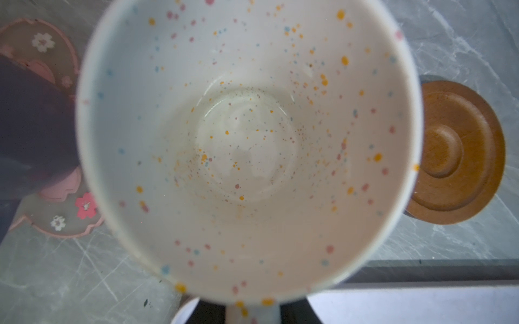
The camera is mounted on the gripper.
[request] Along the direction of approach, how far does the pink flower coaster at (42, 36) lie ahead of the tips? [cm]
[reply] 10.2 cm
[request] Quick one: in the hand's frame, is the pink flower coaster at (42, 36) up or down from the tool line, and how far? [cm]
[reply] 10.4 cm up
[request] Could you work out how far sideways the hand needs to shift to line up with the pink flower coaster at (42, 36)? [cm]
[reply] 15.7 cm to the left
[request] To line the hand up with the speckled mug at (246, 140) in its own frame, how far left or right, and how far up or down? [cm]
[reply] 0.3 cm to the left; 3.9 cm up
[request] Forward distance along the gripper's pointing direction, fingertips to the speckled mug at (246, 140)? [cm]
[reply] 6.3 cm
